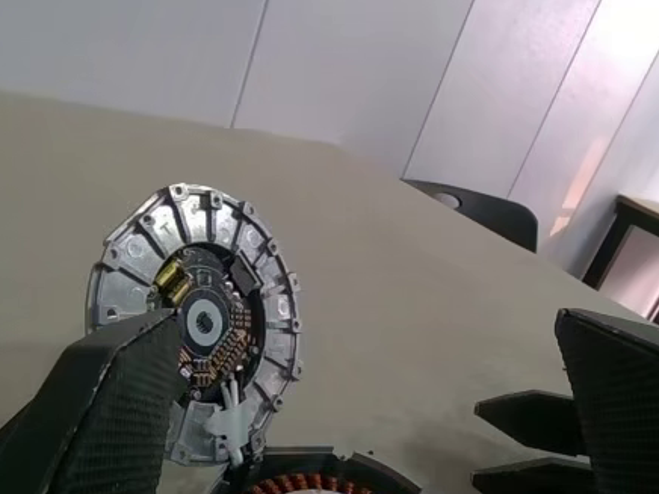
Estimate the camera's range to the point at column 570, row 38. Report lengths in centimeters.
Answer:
about 116.9 cm
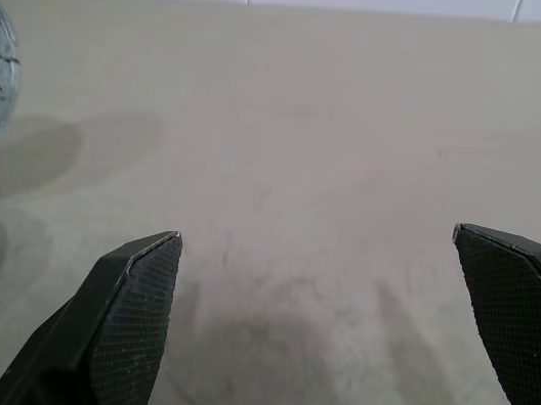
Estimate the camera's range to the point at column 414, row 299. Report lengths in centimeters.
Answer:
about 15.7 cm
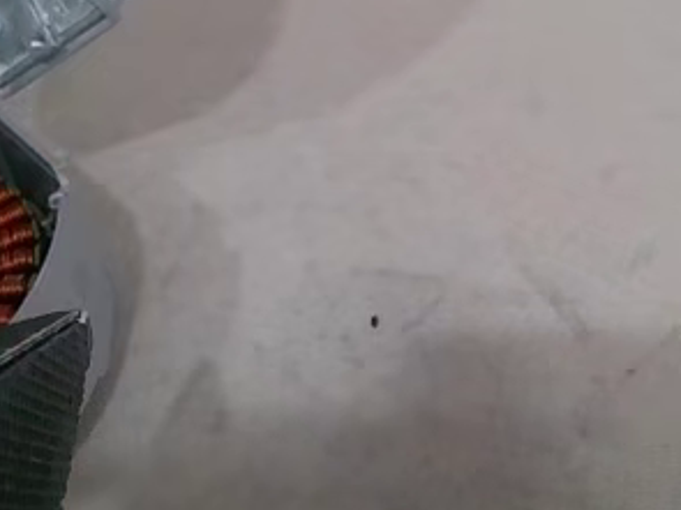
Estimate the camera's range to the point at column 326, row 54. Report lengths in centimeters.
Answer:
about 21.5 cm
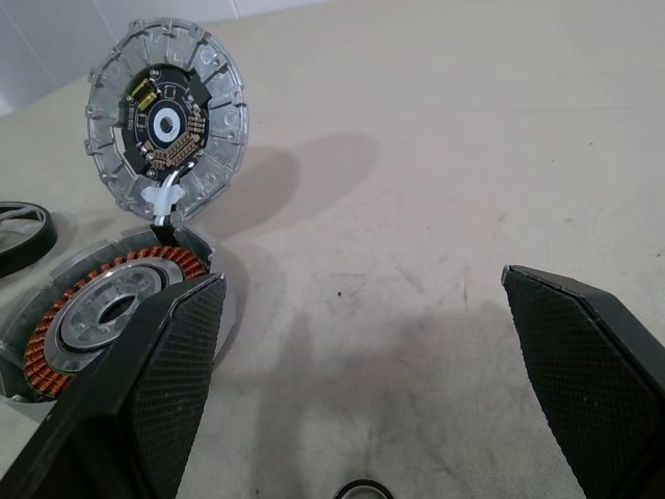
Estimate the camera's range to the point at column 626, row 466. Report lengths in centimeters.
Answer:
about 6.2 cm
